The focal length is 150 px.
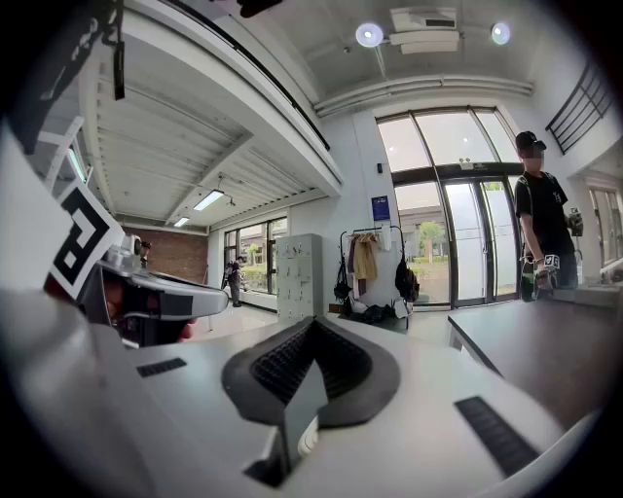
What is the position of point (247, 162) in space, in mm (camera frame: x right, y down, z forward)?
(-1064, -1339, 2109)

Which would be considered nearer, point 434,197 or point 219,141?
point 219,141

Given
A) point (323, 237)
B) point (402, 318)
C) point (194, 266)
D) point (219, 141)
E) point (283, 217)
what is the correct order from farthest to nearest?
point (194, 266) → point (283, 217) → point (323, 237) → point (402, 318) → point (219, 141)

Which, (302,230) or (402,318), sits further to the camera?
(302,230)

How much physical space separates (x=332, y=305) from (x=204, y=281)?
19.656 ft

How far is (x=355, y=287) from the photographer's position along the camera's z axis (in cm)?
230.1

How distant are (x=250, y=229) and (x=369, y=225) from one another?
3.923m

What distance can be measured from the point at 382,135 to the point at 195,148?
368.6 centimetres

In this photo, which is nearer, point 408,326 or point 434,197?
point 408,326

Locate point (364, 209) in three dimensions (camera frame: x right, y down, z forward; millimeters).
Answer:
(989, -674, 2688)

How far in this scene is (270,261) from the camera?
4.233m

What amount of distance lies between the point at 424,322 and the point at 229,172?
4125mm

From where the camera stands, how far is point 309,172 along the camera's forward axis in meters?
2.127

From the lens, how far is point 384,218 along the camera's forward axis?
2.490m

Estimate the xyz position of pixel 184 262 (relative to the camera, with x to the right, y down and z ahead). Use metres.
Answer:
(-5.363, 0.729, 4.981)

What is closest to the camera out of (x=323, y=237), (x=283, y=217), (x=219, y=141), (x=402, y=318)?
(x=219, y=141)

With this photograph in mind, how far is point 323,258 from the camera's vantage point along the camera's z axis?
3.028 metres

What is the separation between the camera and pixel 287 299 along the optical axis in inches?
112.16

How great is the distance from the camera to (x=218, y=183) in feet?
8.390

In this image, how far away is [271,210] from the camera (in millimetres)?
3844

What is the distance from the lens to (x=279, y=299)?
9.668 feet

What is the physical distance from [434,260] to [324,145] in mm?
3306

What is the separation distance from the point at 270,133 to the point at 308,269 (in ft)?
7.105
